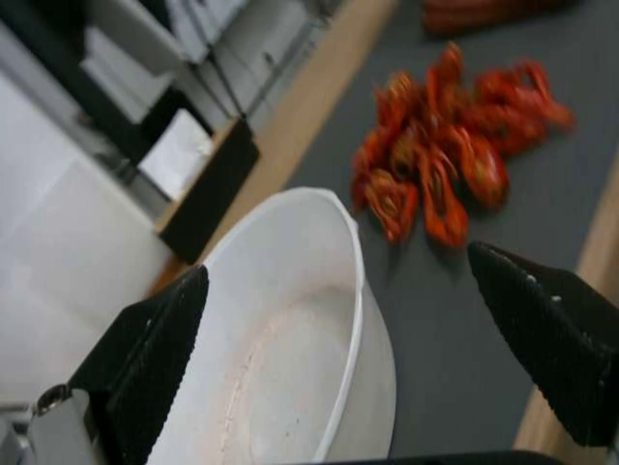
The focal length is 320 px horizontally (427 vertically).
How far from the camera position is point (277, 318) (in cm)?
35.7

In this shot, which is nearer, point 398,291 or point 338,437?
point 338,437

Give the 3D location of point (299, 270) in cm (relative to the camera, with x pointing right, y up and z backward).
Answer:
(-1.2, -3.0, -34.8)

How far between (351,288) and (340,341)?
0.039m

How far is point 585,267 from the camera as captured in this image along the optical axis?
8.16 inches

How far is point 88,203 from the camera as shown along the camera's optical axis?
1.917 ft

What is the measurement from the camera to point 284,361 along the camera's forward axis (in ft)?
1.059

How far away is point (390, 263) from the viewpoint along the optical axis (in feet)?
0.991

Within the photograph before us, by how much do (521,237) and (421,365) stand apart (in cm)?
10.8

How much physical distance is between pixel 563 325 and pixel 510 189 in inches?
9.04

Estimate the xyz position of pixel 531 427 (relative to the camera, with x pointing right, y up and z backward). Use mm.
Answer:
(133, -87, -186)

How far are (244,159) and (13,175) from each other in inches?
15.19

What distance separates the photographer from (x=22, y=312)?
0.558 m

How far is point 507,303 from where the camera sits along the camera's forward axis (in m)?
0.092

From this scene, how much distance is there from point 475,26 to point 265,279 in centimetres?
36.4

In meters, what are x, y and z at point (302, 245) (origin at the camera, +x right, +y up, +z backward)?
(-0.008, -0.010, -0.338)

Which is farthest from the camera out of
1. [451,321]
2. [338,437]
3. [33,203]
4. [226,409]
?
[33,203]

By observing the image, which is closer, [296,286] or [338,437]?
[338,437]

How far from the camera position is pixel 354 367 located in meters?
0.172

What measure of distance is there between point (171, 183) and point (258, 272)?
1.182 ft

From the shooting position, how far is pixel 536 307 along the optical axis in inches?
3.14

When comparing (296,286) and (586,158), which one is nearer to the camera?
(586,158)

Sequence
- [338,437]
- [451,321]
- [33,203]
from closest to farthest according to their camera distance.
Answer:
[338,437] < [451,321] < [33,203]
